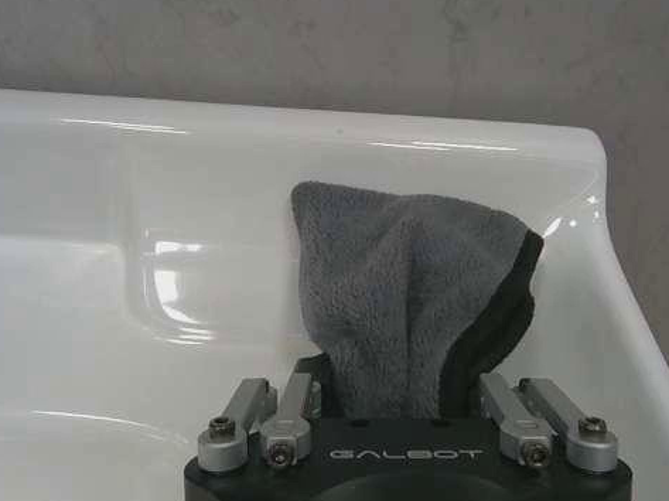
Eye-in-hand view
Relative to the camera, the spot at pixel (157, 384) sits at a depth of 226 millimetres.
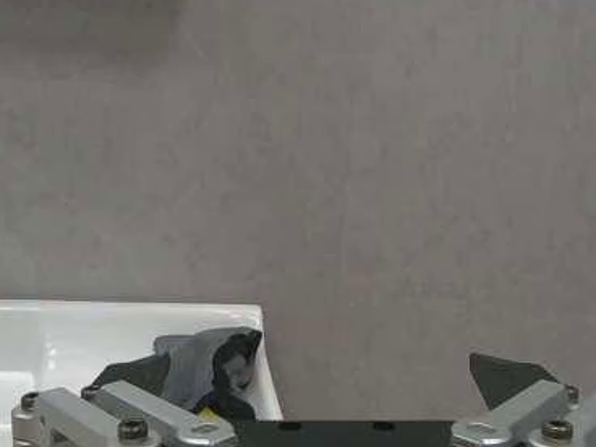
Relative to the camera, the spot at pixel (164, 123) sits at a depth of 616 millimetres.
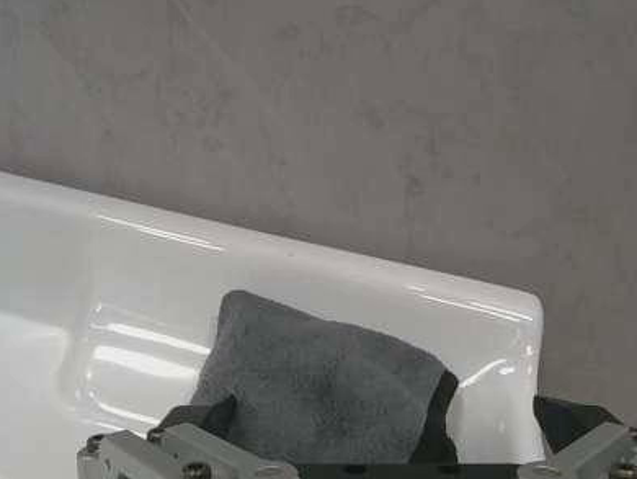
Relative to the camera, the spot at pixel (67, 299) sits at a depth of 311 millimetres.
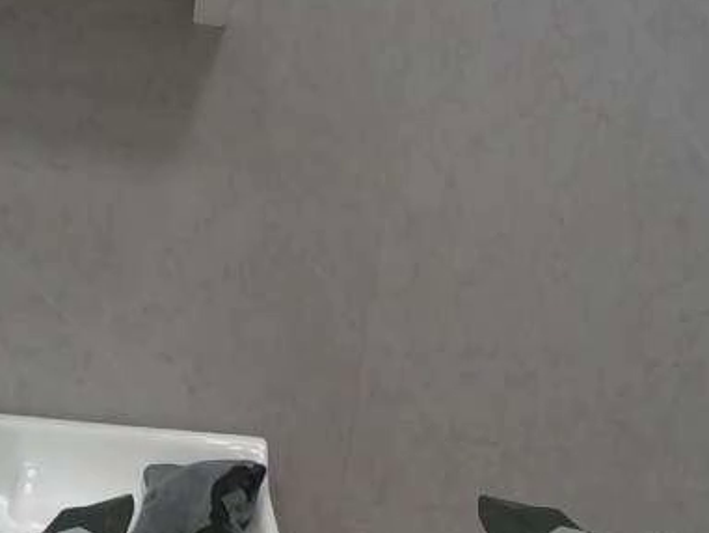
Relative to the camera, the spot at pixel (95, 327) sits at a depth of 622 millimetres.
